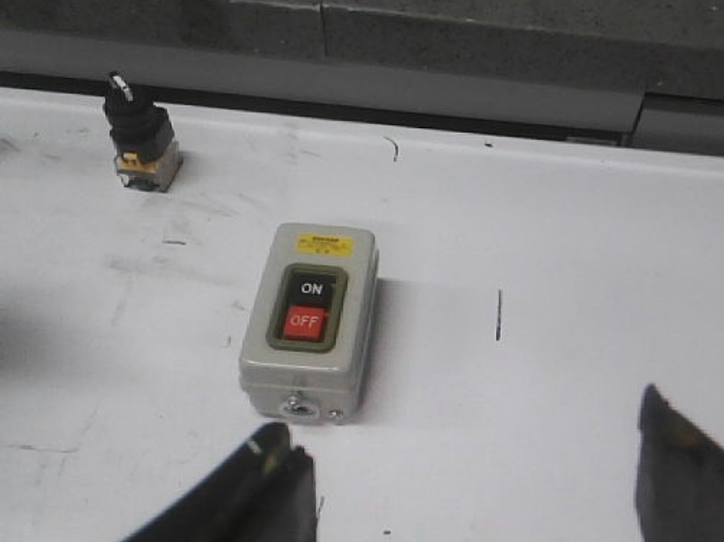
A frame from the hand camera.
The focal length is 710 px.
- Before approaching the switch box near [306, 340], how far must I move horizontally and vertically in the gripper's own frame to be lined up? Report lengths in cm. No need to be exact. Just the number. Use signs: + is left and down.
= 8, 8
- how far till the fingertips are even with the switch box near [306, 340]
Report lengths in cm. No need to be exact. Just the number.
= 21
